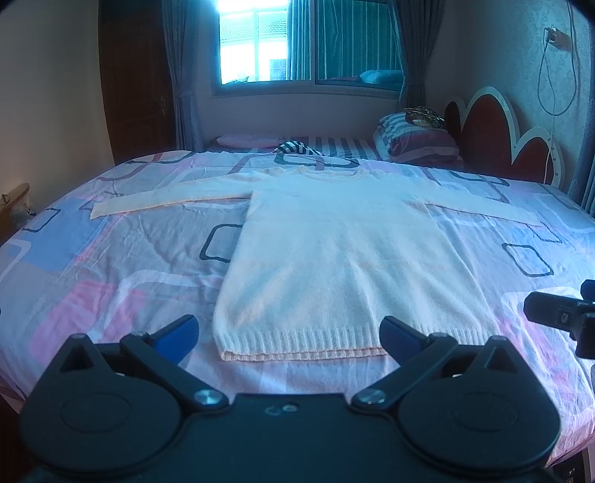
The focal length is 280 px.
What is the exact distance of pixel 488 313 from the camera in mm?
296

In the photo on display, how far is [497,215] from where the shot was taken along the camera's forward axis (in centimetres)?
52.6

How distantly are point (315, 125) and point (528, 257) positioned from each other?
2007 millimetres

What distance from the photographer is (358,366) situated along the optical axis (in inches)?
9.98

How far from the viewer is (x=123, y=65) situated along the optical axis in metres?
1.771

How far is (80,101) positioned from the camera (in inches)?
67.25

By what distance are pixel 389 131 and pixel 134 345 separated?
1.944 meters

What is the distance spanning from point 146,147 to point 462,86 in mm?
2846

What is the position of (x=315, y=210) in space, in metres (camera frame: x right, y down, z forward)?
(0.044, -0.078, 0.513)

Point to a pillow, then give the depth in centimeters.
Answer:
[417, 143], 145.5 centimeters

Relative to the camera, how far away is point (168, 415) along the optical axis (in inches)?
2.00

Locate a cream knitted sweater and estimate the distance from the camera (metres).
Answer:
(346, 256), 0.399 metres

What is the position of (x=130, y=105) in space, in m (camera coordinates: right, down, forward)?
(-1.528, -1.398, 2.018)

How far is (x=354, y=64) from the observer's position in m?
1.978

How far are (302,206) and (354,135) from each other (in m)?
1.863

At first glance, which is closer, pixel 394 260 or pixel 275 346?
pixel 275 346

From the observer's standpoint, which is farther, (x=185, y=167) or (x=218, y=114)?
(x=218, y=114)

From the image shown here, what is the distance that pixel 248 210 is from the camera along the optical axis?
0.509 m

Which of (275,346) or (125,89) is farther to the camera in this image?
(125,89)

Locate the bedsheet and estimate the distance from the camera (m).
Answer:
(112, 268), 0.368 m
